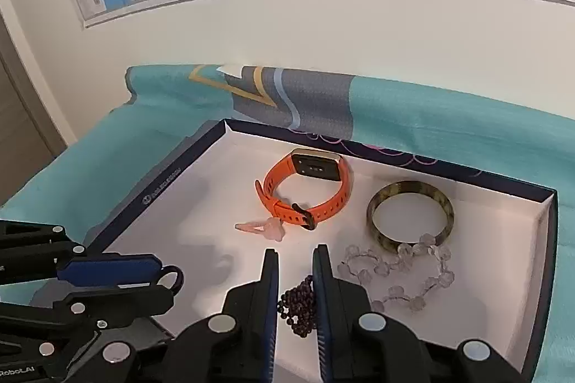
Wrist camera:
Judging by the image, how wide do you think the orange watch at pixel (311, 163) is?
1) 42 mm
2) 67 mm
-> 2) 67 mm
Please report the distance between the lens and the orange watch at pixel (311, 163).
1) 145 mm
2) 42 mm
3) 78 mm
4) 268 mm
-> 4) 268 mm
